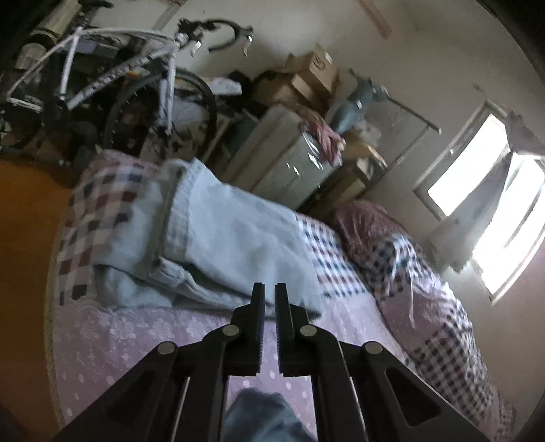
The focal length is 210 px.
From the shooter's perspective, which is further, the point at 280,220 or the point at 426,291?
the point at 426,291

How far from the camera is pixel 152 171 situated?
310 millimetres

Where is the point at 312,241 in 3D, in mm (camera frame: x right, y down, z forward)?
(129, 15, 611)

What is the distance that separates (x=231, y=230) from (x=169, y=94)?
0.877 m

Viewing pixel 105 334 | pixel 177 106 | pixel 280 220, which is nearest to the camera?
pixel 105 334

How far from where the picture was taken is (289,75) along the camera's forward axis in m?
0.991

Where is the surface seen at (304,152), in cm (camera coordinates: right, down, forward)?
(16.8, -39.3, 92.3)

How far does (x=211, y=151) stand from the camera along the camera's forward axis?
1231 millimetres

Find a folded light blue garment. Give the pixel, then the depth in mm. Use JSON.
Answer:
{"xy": [218, 245], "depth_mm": 238}

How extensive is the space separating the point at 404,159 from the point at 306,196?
0.811 meters

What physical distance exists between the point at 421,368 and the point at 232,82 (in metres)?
1.656

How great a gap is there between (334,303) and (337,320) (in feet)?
0.164

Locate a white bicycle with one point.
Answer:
(112, 78)

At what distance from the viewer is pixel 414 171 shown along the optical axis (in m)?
1.140

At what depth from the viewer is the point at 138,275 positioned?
0.546 ft

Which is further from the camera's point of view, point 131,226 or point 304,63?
point 304,63

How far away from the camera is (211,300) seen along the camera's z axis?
0.207 metres

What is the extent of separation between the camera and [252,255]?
27.4 cm

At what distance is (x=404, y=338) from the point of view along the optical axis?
0.552 m
